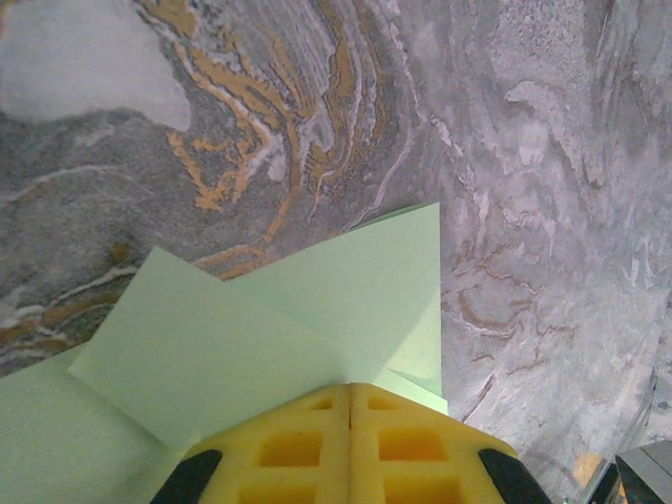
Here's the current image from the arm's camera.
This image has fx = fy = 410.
What's the fingertip-to-target distance if the target is the plain pale green paper at pixel (74,450)? Answer in m.

0.054 meters

